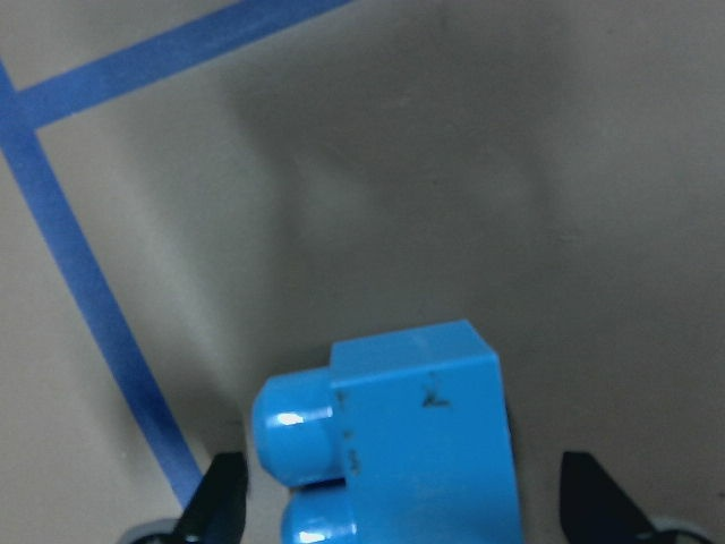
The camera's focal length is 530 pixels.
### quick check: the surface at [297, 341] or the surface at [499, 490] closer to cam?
The surface at [499, 490]

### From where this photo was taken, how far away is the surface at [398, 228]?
13.7 centimeters

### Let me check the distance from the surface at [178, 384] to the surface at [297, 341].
3.5 centimeters

